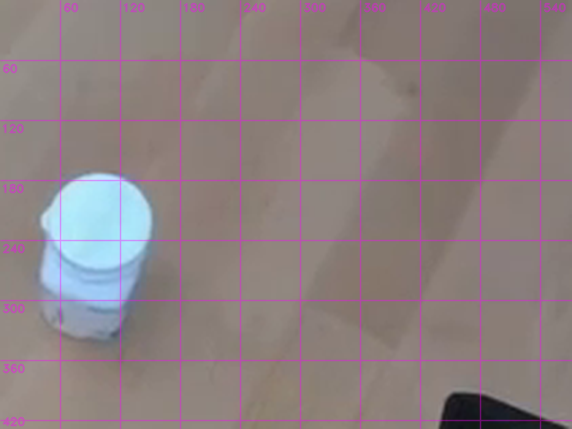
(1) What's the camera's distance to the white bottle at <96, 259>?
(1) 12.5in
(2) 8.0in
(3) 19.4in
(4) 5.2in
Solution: (1) 12.5in
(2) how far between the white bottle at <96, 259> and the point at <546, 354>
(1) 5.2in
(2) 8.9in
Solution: (2) 8.9in
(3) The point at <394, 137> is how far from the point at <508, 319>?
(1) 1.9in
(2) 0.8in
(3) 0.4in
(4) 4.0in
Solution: (4) 4.0in
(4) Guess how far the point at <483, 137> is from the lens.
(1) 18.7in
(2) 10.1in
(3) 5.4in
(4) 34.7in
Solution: (1) 18.7in
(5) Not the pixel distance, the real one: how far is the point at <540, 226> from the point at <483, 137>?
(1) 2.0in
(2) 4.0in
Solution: (1) 2.0in
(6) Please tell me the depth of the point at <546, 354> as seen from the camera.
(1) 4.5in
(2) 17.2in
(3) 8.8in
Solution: (2) 17.2in
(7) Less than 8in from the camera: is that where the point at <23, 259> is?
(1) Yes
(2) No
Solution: (2) No
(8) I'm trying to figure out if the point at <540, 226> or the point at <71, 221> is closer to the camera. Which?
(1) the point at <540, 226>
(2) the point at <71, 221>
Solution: (2) the point at <71, 221>
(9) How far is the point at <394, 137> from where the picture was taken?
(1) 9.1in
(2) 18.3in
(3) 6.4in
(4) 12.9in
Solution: (2) 18.3in
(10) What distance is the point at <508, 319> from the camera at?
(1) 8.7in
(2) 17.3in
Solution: (2) 17.3in
